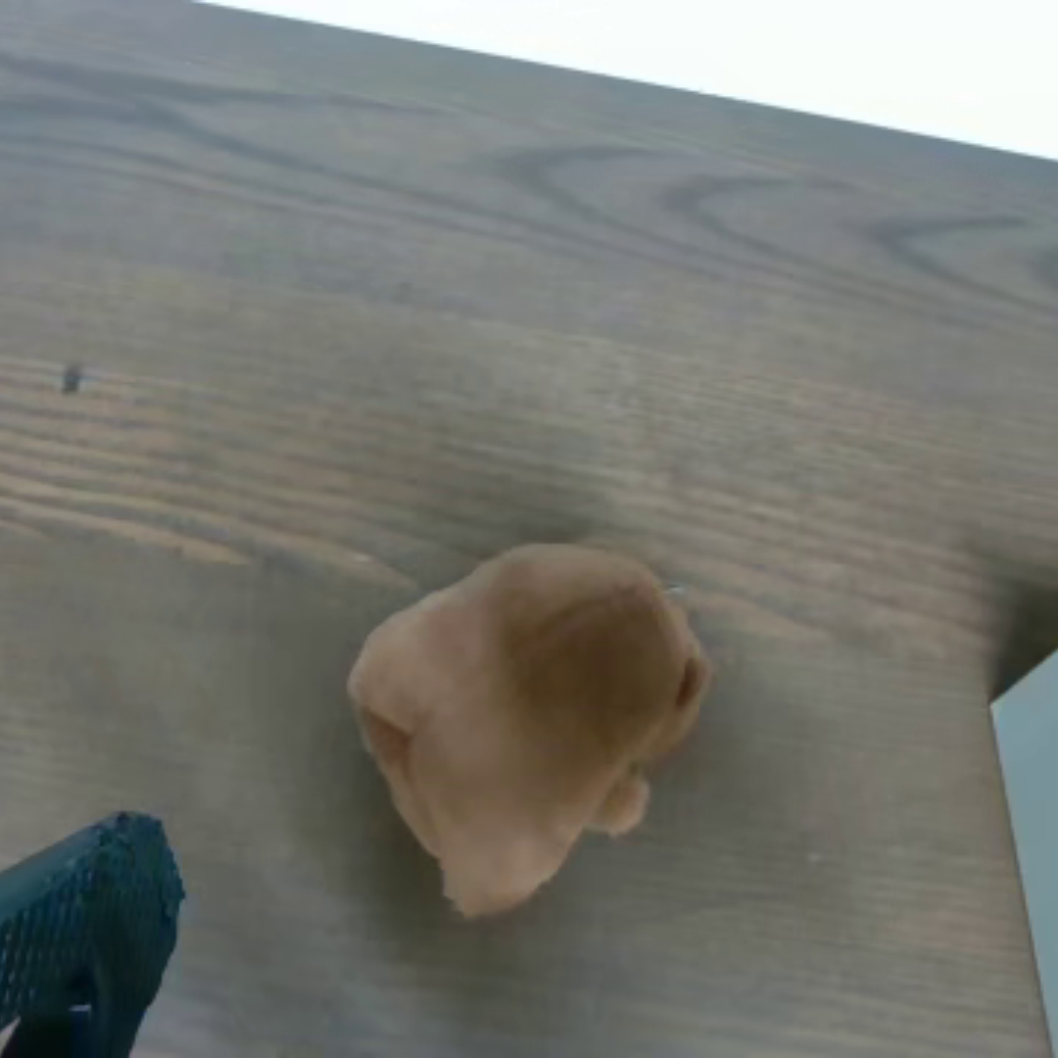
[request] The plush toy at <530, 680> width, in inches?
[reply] Maybe 4 inches.
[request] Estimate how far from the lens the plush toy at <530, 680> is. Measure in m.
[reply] Maybe 0.26 meters.
